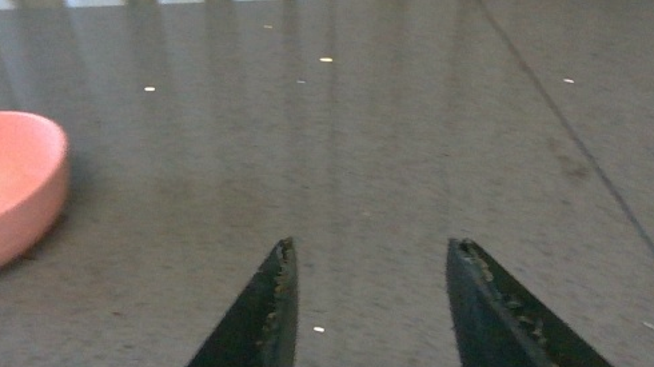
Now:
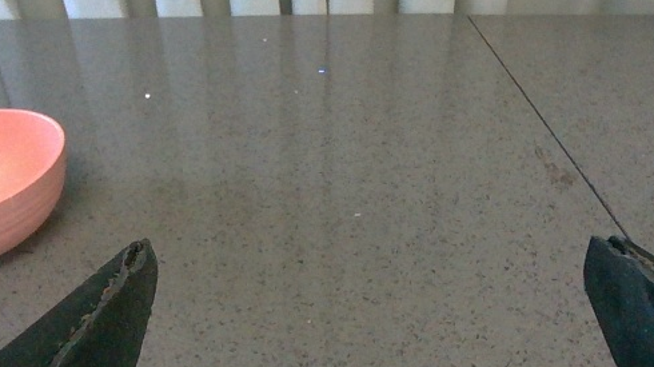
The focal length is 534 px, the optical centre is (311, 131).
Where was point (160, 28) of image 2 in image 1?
[161, 16]
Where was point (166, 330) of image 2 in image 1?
[174, 340]
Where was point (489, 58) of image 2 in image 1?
[498, 42]
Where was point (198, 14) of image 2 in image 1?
[199, 0]
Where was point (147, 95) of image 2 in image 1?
[149, 88]
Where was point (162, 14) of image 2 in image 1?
[163, 0]
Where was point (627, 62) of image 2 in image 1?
[642, 44]
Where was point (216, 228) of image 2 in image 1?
[223, 231]
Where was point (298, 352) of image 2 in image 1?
[308, 363]
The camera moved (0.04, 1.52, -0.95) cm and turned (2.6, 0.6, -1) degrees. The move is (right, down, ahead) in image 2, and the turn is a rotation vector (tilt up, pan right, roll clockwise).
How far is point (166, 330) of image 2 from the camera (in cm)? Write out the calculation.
Match in image 1: (174, 340)
Lens distortion: small
Corrected for the turn = (174, 340) rotated by (-2.6, -0.6, 1) degrees = (161, 367)
Parallax in y = 367 - 330 = 37 px
Pixels from centre = 367 - 131 = 236 px
Depth = (focal length × move down - pixels from centre × move ahead) / parallax = (534 × 1.52 - 236 × (-0.95)) / 37 = (811.68 - (-224.2)) / 37 = 1035.88 / 37 = 28.0 cm
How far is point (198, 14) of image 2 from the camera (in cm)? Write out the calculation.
Match in image 1: (199, 0)
Lens distortion: small
Corrected for the turn = (199, 0) rotated by (-2.6, -0.6, 1) degrees = (196, 23)
Parallax in y = 23 - 14 = 9 px, too small to triangulate
Depth by eye ≈ 71.9 cm
